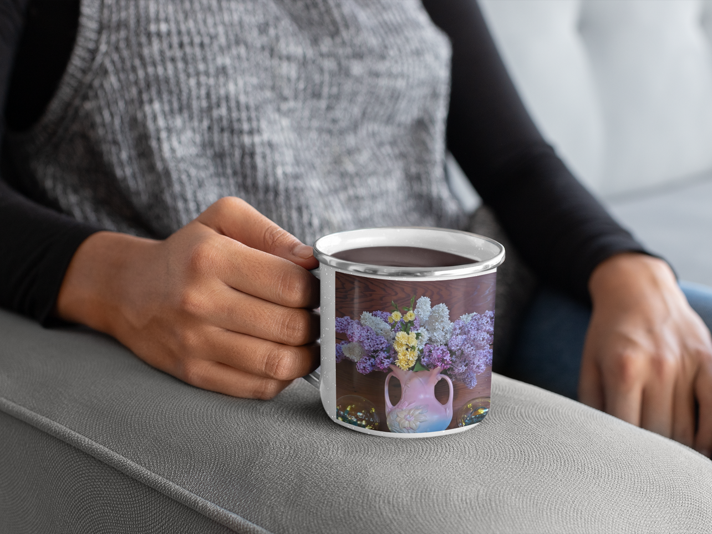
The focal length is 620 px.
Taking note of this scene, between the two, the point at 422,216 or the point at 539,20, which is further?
the point at 539,20

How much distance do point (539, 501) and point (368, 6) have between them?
657 mm

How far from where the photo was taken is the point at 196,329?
18.1 inches

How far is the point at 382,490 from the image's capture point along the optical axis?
36 cm

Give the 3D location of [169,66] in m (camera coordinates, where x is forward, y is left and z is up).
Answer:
(0.66, 0.20, 0.21)

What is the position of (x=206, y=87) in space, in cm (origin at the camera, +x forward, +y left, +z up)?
(68, 16, 19)

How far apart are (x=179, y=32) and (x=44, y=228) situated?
25 centimetres

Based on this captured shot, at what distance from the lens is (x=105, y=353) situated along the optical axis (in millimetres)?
522

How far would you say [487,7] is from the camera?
118 centimetres

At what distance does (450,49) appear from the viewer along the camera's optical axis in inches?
35.1

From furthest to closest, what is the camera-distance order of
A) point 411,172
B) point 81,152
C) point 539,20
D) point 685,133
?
point 685,133 → point 539,20 → point 411,172 → point 81,152

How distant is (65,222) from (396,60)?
0.45m

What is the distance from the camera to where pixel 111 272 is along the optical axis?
0.52 metres

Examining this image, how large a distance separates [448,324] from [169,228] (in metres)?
0.43

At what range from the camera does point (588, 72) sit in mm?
1278

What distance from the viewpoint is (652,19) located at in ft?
4.31

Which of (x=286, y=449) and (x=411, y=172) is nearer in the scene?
(x=286, y=449)

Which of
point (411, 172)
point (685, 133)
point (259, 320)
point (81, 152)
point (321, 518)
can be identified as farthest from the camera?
point (685, 133)

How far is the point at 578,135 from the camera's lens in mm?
1288

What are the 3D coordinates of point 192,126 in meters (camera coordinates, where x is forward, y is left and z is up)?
(0.69, 0.18, 0.15)

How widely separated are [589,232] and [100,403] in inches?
22.5

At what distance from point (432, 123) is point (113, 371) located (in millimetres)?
564

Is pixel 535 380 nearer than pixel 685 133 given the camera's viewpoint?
Yes
